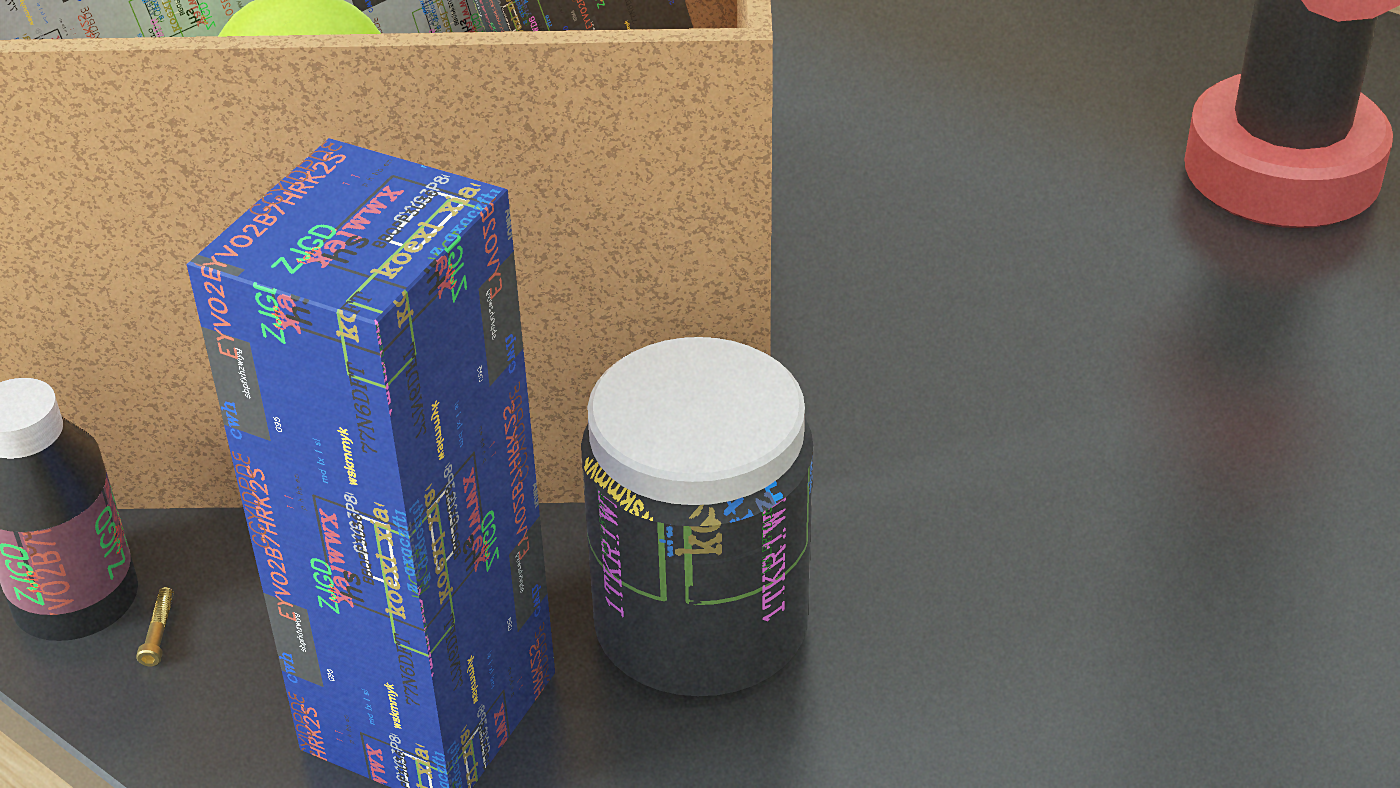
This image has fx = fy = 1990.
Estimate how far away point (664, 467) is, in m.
0.68
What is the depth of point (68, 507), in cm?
73.8
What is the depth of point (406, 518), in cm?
61.2
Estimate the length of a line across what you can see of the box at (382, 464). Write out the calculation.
Real size ≈ 9.9 cm
Edges: (237, 479), (532, 450)
Size in the image = √((532 − 237)² + (479 − 450)²) = 296 px
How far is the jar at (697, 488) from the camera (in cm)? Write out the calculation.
Real size ≈ 13.3 cm
Edges: (697, 337), (697, 695)
Size in the image = 695 − 337 = 358 px
Distance from the camera = focal length × real size / size in the image = 1990 × 13.3 / 358 = 73.9 cm
